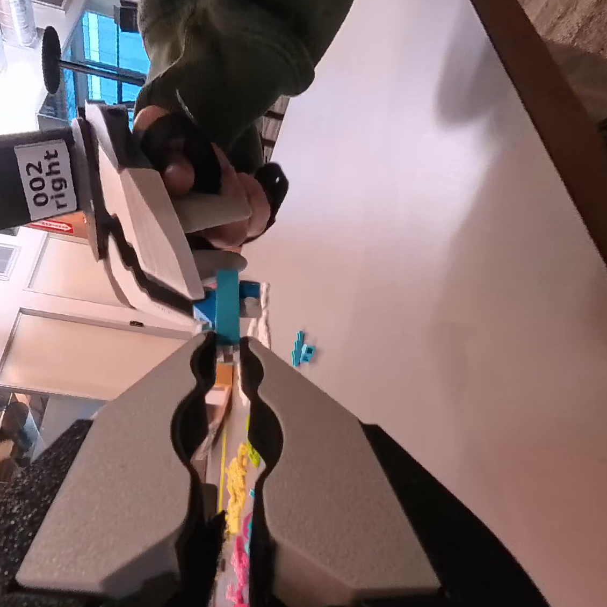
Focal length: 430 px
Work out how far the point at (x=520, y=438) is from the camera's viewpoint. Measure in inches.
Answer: 6.1 in.
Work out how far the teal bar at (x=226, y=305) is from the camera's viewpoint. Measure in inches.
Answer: 5.7 in.
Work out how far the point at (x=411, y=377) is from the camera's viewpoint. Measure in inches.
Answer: 8.8 in.
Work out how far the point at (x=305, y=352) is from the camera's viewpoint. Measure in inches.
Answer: 14.2 in.
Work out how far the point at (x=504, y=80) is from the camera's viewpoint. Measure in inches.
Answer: 8.6 in.
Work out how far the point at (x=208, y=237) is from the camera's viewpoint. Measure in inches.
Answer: 9.1 in.
